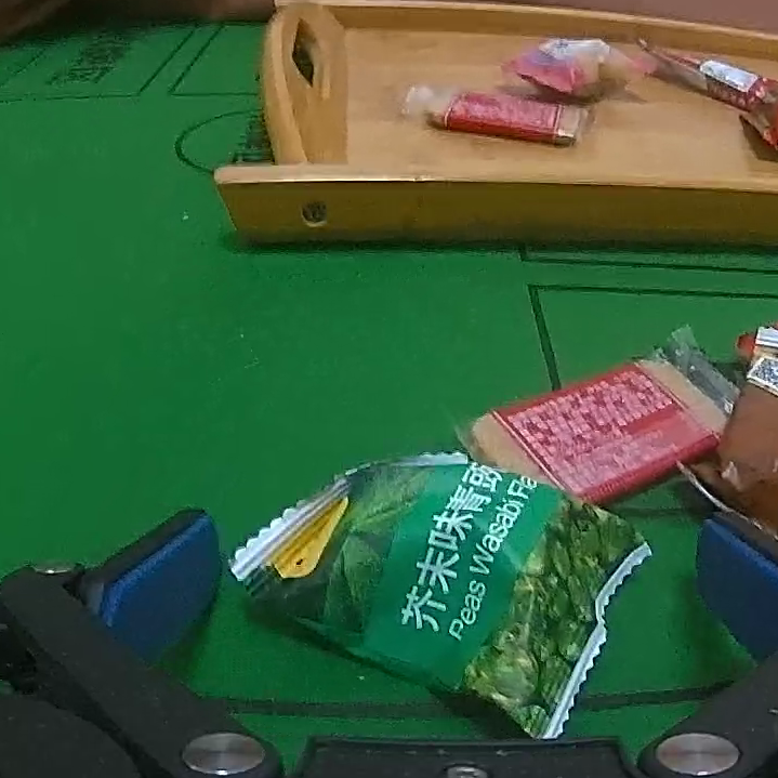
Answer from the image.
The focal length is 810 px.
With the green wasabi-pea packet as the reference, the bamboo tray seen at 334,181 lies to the left in the picture.
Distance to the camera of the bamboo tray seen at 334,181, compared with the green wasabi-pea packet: farther.
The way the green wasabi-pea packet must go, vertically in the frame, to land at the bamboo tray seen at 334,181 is up.
